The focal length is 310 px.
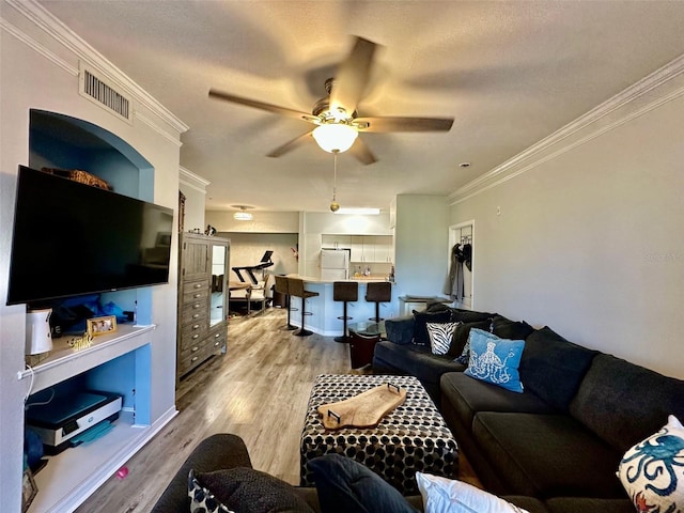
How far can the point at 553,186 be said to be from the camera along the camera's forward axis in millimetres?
2900

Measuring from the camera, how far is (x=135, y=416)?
2.51 m

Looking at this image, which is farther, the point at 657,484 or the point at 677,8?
the point at 677,8

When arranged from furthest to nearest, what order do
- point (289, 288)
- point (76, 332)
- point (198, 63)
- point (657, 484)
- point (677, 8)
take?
point (289, 288) → point (76, 332) → point (198, 63) → point (677, 8) → point (657, 484)

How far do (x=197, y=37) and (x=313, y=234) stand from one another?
6.35 metres

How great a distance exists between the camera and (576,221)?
2596mm

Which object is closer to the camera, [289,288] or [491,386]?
[491,386]

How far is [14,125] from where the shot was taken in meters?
1.46

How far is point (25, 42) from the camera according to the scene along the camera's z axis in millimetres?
1510

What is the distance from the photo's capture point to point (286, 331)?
20.1 ft

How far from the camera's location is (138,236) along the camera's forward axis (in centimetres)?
225

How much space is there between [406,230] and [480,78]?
359cm

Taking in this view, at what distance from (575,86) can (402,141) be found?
1350 millimetres

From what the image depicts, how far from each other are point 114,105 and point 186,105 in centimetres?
47

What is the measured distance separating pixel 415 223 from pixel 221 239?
3.23 metres

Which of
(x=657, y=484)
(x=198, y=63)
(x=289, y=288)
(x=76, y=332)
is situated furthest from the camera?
(x=289, y=288)

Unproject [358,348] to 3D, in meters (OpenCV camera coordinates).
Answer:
(0.22, 1.21, 4.07)

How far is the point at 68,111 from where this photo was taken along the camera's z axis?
175 centimetres

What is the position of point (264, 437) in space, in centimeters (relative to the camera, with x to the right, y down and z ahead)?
(-64, 149, 254)

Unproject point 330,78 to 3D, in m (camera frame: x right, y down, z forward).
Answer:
(-0.07, -1.12, 1.94)

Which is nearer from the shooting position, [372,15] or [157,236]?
[372,15]

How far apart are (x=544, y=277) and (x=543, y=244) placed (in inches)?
12.7

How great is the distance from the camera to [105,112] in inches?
78.1
